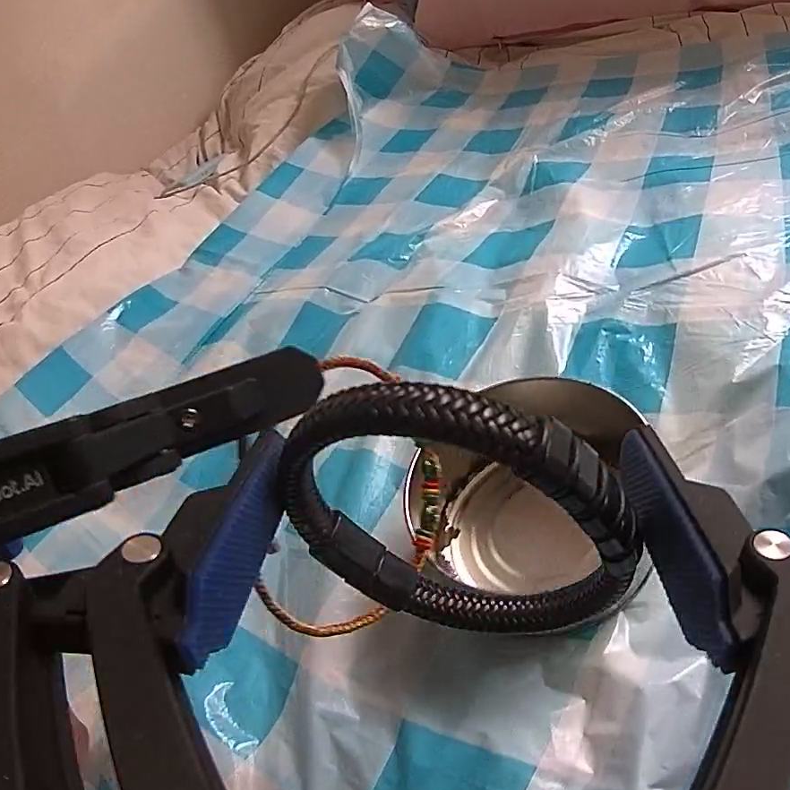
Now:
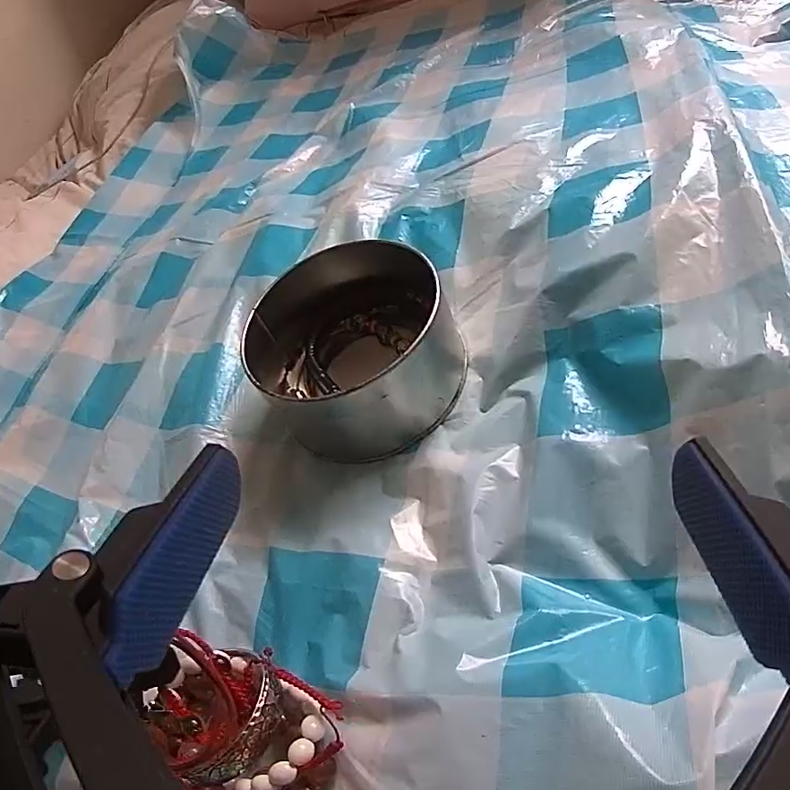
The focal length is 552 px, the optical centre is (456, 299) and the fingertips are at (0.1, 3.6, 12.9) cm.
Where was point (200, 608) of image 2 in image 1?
[310, 758]
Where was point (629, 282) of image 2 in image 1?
out of view
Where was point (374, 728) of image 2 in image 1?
out of view
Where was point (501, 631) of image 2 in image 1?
out of view
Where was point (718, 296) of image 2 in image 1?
out of view
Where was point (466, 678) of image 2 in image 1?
out of view
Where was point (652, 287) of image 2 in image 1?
out of view
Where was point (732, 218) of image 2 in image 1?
out of view
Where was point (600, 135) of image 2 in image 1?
out of view
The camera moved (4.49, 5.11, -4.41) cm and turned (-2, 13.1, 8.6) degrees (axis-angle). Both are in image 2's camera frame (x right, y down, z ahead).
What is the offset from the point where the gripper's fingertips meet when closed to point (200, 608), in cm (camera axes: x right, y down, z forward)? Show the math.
Same point in image 1: (310, 758)
Lens distortion: too large to triangulate
Estimated depth: about 19.2 cm
Right of the camera: about -11.1 cm
Down from the camera: about 13.4 cm
Offset = (right, down, depth) - fingertips = (-11.1, 13.4, 19.2) - (0.1, 3.6, 12.9) = (-11.2, 9.8, 6.3) cm
If I closed now, would that point be between the fingertips? no
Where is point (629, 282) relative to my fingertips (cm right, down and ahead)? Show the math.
Same point in image 1: out of view, so can't triangulate
Estimated depth: about 22.9 cm
Right of the camera: about 7.4 cm
Down from the camera: about -0.7 cm
Offset = (right, down, depth) - fingertips = (7.4, -0.7, 22.9) - (0.1, 3.6, 12.9) = (7.3, -4.3, 10.0) cm
If I closed now, would that point be between the fingertips? no
